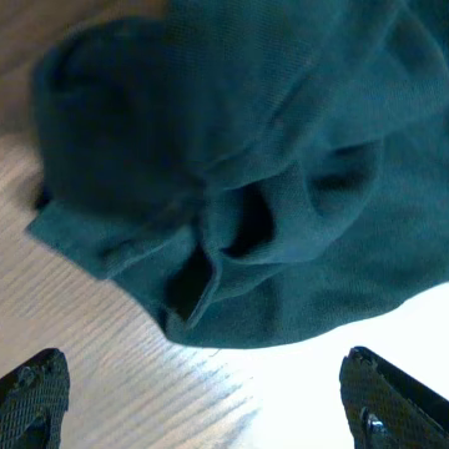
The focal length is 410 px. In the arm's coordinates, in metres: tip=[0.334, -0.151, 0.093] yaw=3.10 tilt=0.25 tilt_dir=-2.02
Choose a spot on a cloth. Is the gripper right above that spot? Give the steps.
Cloth: pixel (207, 166)
Where the gripper would land: (186, 263)
Offset right in the image ≈ 0.005 m
Offset up in the image ≈ 0.043 m
Image right, in the arm's axes = (cos(yaw), sin(yaw)) = (cos(3.10), sin(3.10)) = (-0.999, 0.042)
Image up, in the arm's axes = (-sin(yaw), cos(yaw)) = (-0.042, -0.999)
Move = offset right × image right + offset up × image up = 0.005 × (-0.999, 0.042) + 0.043 × (-0.042, -0.999) = (-0.007, -0.043) m
New position = tip + move = (0.334, -0.151) + (-0.007, -0.043) = (0.327, -0.194) m
Length of the move = √((-0.007)² + (-0.043)²) = 0.044 m
Lined up (within 0.02 m)? 0.044 ≥ 0.02, so no
